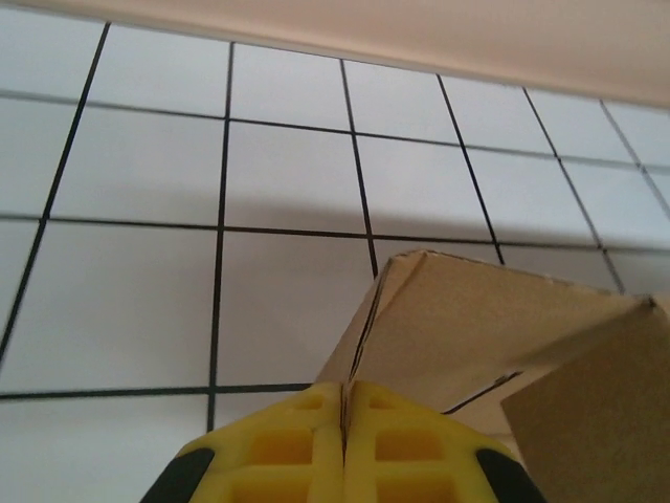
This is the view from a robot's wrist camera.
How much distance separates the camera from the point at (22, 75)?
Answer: approx. 290mm
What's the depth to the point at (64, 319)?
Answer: approx. 213mm
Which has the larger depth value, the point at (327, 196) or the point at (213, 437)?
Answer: the point at (327, 196)
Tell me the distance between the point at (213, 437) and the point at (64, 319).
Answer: approx. 188mm
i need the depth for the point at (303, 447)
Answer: approx. 71mm
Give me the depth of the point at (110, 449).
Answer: approx. 189mm
